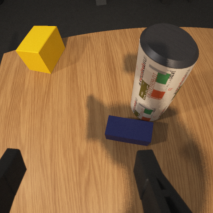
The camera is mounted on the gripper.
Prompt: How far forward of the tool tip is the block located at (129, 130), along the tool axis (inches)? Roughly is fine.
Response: 4 inches

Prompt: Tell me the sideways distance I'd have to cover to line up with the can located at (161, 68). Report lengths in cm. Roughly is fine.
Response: Right: 6 centimeters

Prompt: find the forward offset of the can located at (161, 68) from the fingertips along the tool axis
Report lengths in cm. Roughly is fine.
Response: 6 centimeters

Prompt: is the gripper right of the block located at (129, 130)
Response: No

